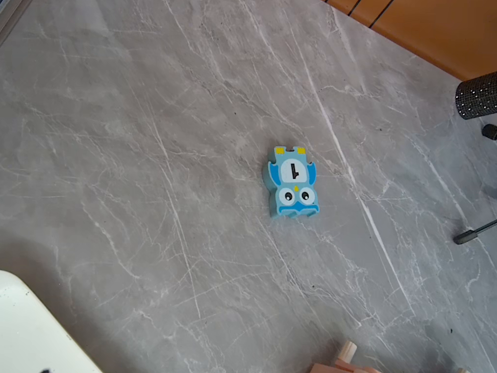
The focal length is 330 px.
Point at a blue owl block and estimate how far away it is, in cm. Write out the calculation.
Pixel: (288, 171)
Endpoints: (288, 150), (292, 217)
Size in the image = sqrt((292 - 288)^2 + (217 - 150)^2) = 67 px
Physical size: about 6.7 cm
Depth = focal length * physical size / size in the image = 330 * 6.7 / 67 = 33.0 cm
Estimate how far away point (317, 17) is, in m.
0.426
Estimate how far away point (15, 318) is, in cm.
26.9
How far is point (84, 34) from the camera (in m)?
0.344
